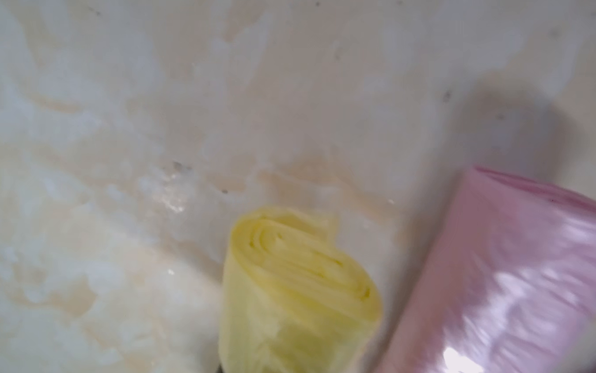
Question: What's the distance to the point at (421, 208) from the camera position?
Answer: The point at (421, 208) sits about 102 millimetres away.

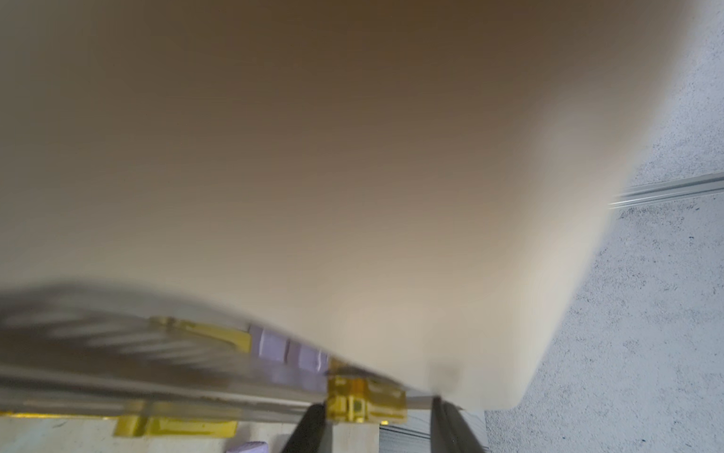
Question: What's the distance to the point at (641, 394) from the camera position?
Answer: The point at (641, 394) sits about 537 millimetres away.

